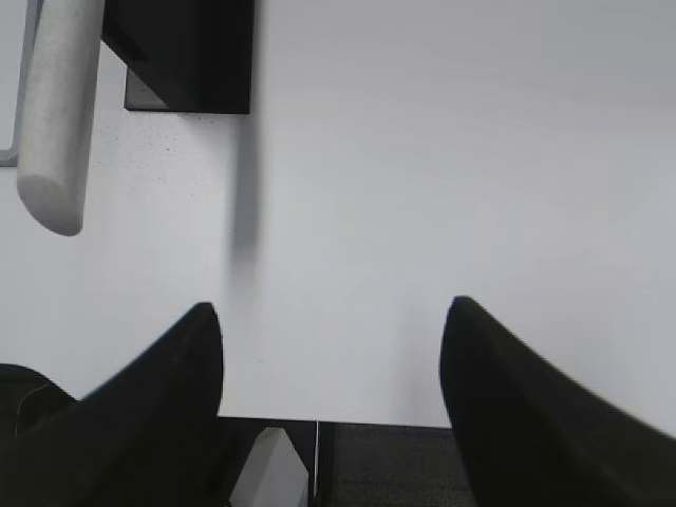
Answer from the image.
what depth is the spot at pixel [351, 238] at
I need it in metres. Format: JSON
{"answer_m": 0.318}

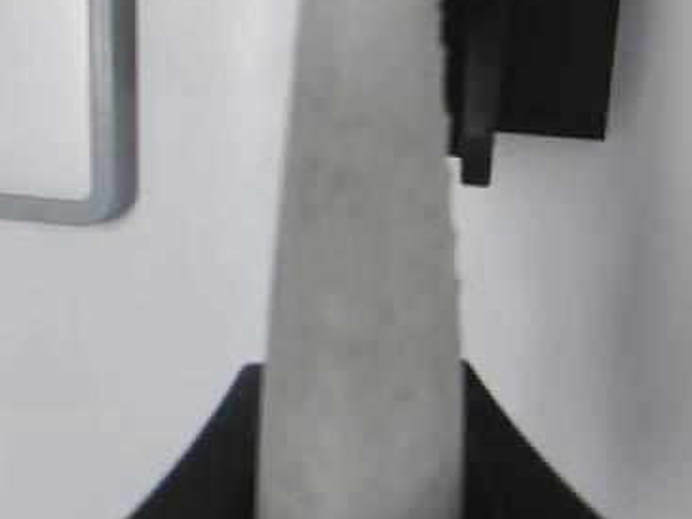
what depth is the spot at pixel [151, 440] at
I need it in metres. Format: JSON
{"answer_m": 0.298}

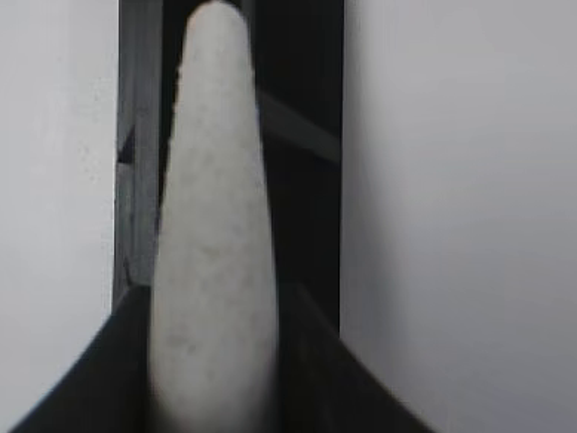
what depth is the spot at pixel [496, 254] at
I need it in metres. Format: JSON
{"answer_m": 0.255}

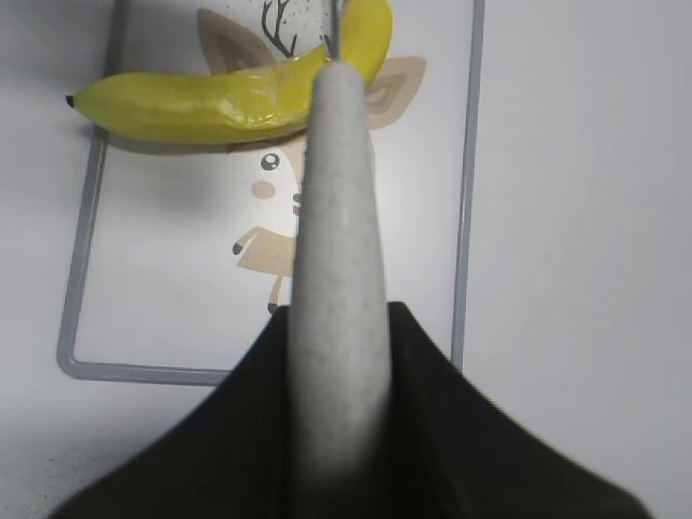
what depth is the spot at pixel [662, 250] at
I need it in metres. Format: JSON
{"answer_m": 0.359}

